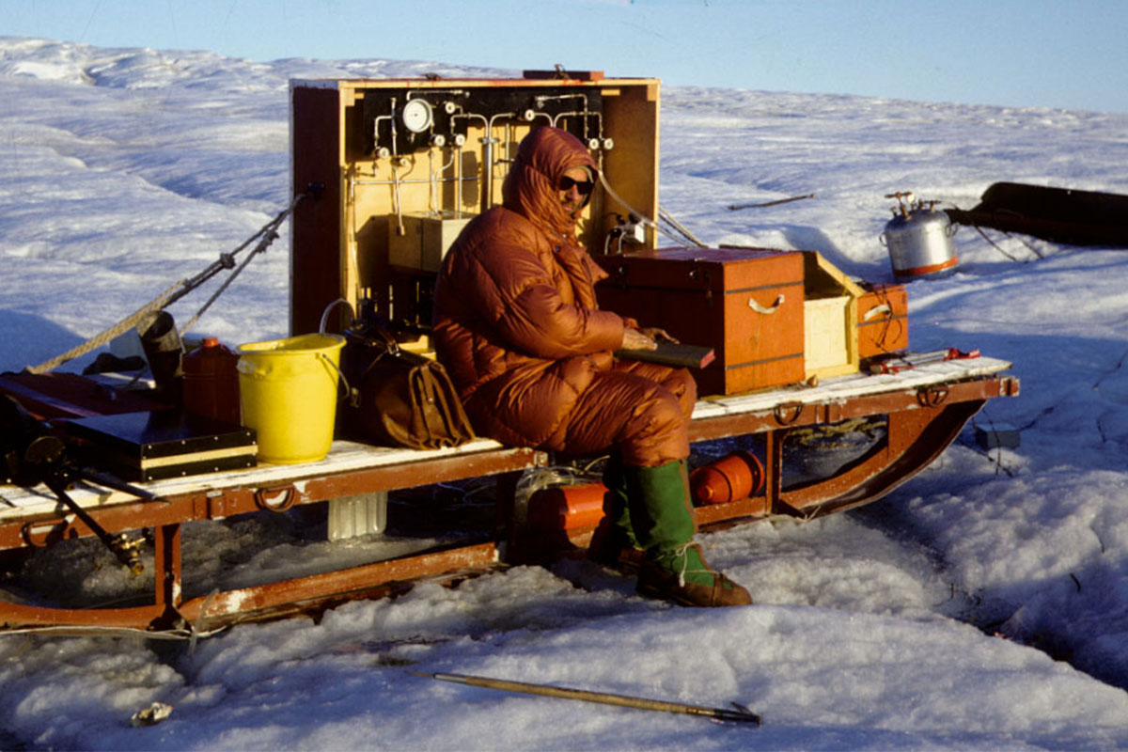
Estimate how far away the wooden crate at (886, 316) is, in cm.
653.9
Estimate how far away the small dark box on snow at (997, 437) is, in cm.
713.3
